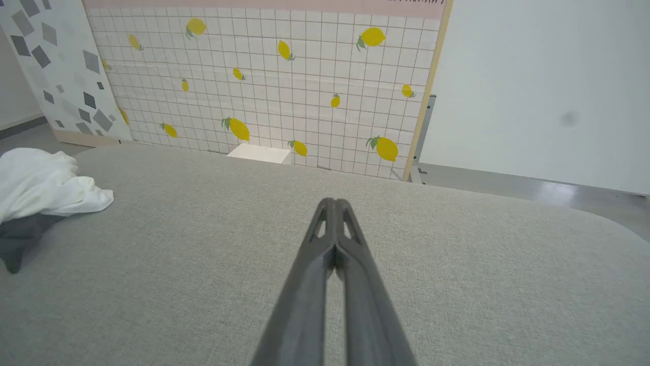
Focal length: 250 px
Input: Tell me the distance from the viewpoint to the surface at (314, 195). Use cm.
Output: It's about 37.3 cm away.
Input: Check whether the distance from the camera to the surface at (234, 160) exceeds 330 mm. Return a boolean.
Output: true
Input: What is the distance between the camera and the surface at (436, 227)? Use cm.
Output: It's roughly 32.5 cm from the lens.
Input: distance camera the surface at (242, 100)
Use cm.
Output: It's roughly 93.9 cm from the lens.
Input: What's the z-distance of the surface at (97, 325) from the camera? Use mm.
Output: Depth: 204 mm.
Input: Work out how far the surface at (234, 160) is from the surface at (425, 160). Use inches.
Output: Just about 34.4 in.
